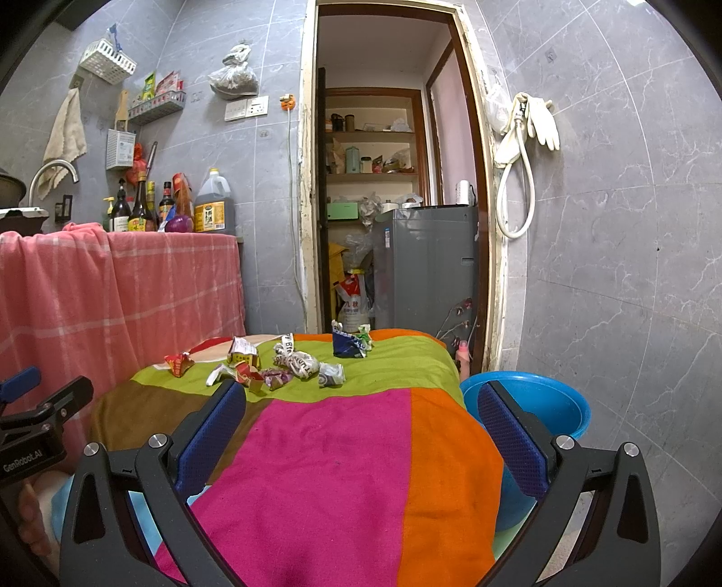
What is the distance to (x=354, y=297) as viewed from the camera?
1865 mm

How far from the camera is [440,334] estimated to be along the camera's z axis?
1.376 m

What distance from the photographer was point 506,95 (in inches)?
30.82

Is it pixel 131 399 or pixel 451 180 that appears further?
pixel 451 180

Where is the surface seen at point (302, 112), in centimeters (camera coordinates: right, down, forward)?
(-20.1, -68.1, 82.0)

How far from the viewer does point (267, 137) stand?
0.823 metres

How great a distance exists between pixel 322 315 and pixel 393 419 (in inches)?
31.91

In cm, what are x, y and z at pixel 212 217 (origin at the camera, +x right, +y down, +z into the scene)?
(-47.4, -27.2, 78.7)

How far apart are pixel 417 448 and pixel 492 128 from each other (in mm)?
1107

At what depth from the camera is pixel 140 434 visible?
0.710ft

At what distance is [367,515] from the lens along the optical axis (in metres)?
0.159

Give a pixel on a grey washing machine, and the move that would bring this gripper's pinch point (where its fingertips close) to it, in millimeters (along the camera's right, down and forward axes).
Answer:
(424,267), offset (325, -204, 1198)

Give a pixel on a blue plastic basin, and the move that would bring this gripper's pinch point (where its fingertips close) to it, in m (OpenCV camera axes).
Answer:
(537, 404), offset (0.392, 0.190, 0.355)

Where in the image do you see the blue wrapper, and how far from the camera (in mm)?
(348, 346), 444 mm

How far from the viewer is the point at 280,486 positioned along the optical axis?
0.186m

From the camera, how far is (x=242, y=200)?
0.862m

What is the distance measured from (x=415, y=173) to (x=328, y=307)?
4.296ft

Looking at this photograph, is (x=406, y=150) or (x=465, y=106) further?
(x=406, y=150)

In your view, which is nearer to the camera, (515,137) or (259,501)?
(259,501)

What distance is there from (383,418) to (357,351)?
180 millimetres
